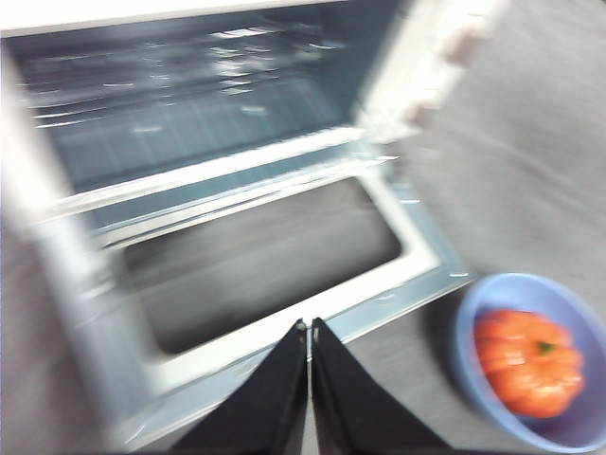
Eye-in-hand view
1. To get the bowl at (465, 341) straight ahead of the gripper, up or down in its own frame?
Down
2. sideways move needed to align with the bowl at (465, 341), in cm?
11.9 centimetres right
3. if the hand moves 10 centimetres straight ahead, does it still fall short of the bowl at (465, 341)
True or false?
True
